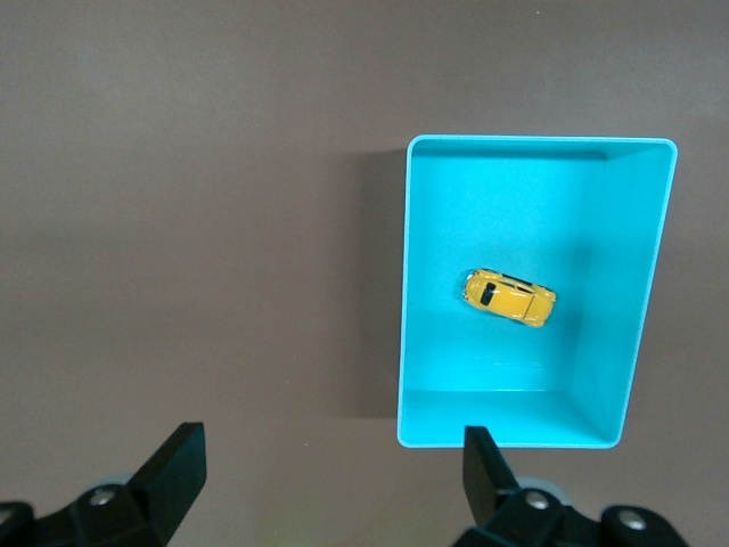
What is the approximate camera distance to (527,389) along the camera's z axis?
1.818 ft

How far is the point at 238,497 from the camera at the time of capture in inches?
23.61

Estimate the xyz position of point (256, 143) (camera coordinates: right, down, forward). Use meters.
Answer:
(-0.120, -0.144, 0.478)

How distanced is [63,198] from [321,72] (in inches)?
12.76

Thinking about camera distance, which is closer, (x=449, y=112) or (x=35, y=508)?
(x=449, y=112)

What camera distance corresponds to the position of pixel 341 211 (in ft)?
1.632

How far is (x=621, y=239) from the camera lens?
44.8cm

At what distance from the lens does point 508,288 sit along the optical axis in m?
0.490

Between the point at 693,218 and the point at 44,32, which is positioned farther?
the point at 693,218

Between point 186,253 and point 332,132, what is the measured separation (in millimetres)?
218

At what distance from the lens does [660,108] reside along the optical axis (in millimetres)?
466

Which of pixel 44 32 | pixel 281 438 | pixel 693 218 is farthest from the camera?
pixel 281 438

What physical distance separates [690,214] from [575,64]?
0.709 ft

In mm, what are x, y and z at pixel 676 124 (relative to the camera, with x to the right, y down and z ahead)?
(333, -162, 471)

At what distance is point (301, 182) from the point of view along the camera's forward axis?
49.0 centimetres

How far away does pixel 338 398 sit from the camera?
55.9cm

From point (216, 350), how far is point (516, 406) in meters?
0.370
